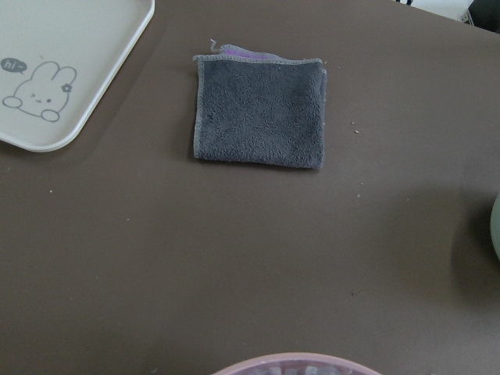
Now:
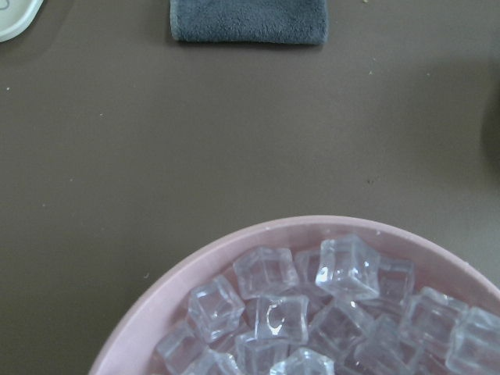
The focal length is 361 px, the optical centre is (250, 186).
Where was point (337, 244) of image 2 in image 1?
[318, 371]
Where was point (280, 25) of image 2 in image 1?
[284, 152]
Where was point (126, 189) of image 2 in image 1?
[144, 288]
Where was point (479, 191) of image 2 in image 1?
[447, 308]
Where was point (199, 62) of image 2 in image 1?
[214, 177]
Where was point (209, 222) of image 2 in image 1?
[213, 323]
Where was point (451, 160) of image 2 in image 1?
[425, 279]
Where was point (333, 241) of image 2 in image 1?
[316, 369]
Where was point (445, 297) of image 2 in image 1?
out of view
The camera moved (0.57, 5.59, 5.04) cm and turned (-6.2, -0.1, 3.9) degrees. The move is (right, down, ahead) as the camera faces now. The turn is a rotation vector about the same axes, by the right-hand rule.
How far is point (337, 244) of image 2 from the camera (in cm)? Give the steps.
In image 1: (318, 371)
Lens distortion: small
With the camera's turn undone = (318, 371) rotated by (6.2, 0.1, -3.9) degrees = (326, 319)
Disparity in y = 319 - 244 = 75 px
Pixels from centre = 319 - 186 = 133 px
Depth = (focal length * move down - pixels from centre * move ahead) / disparity = (361 * 5.59 - 133 * 5.04) / 75 = (2017.99 - 670.32) / 75 = 1347.67 / 75 = 18.0 cm
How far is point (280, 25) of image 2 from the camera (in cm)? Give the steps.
In image 1: (284, 152)
Lens distortion: small
With the camera's turn undone = (284, 152) rotated by (6.2, 0.1, -3.9) degrees = (281, 110)
Disparity in y = 110 - 25 = 85 px
Pixels from centre = 110 - 186 = -76 px
Depth = (focal length * move down - pixels from centre * move ahead) / disparity = (361 * 5.59 - (-76) * 5.04) / 85 = (2017.99 - (-383.04)) / 85 = 2401.03 / 85 = 28.2 cm
